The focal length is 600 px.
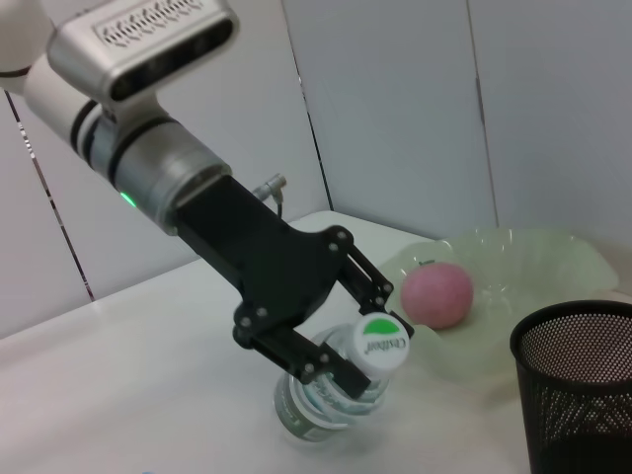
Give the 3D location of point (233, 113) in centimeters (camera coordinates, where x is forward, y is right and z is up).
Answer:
(90.9, -13.5, 19.0)

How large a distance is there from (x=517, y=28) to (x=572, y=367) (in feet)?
1.04

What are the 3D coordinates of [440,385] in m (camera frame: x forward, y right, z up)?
(0.487, 0.096, -0.120)

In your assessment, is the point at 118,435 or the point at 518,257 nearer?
the point at 118,435

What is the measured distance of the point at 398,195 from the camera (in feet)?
2.70

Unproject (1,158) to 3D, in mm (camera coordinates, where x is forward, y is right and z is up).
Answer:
(772, -411, 102)

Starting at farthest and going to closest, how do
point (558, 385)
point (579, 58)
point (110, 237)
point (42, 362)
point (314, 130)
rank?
point (314, 130)
point (110, 237)
point (42, 362)
point (579, 58)
point (558, 385)

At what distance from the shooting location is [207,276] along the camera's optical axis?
84.4 cm

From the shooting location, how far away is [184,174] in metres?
0.33

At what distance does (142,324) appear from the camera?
73.8cm

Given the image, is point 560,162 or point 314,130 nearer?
point 560,162

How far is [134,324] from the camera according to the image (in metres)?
0.74

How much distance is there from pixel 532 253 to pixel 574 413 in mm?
300

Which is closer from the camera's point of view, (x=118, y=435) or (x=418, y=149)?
(x=118, y=435)

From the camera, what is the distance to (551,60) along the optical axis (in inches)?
20.52

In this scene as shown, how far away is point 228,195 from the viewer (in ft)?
1.13

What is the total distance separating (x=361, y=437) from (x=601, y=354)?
0.597 feet

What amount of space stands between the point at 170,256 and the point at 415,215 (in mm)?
375

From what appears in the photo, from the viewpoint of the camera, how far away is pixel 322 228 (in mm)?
931

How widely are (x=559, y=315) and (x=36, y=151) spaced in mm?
690

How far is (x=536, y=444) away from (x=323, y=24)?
65.3 cm

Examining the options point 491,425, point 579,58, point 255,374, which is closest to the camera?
point 491,425

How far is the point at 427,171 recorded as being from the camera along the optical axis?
2.433ft
